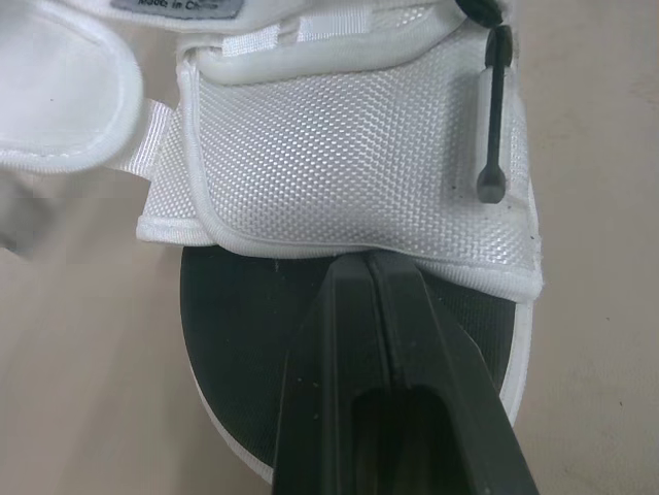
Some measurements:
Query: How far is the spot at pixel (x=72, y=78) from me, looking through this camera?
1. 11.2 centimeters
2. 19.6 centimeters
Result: 1
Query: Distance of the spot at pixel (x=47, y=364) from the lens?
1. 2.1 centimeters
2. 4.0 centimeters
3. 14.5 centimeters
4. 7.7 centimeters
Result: 3
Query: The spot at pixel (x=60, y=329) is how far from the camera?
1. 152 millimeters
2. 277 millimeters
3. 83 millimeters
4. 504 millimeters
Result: 1
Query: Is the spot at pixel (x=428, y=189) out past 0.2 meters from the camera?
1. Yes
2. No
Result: 2
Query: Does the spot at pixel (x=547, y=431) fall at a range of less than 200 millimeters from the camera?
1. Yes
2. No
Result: 1
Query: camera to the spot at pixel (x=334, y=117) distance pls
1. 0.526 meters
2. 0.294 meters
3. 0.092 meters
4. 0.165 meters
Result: 3
